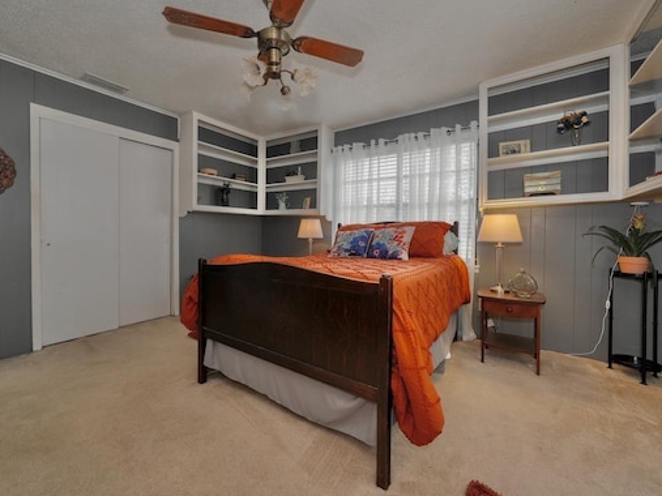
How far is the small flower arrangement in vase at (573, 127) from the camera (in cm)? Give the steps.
Endpoints: (587, 113), (572, 143)
True size ≈ 28.2 cm
Size in pixels = √((587 − 572)² + (143 − 113)²) = 34 px
Focal length ≈ 310 px
Depth = focal length × true size / size in pixels = 310 × 28.2 / 34 = 257.1 cm
